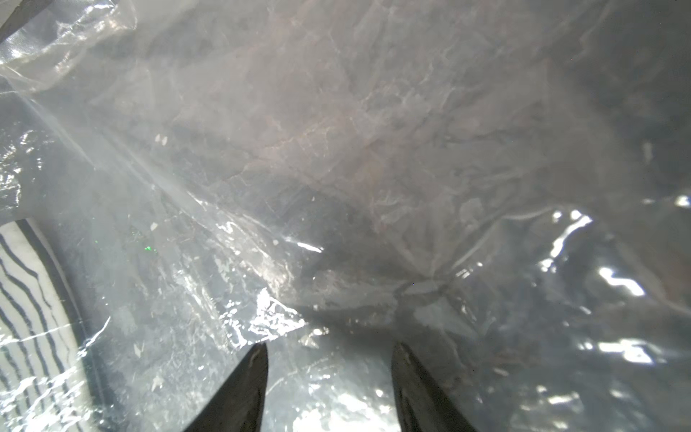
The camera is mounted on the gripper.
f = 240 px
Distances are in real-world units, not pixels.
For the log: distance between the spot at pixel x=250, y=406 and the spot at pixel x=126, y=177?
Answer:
0.165 m
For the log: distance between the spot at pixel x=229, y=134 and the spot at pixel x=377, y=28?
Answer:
0.088 m
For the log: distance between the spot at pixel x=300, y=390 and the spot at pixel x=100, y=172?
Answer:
0.195 m
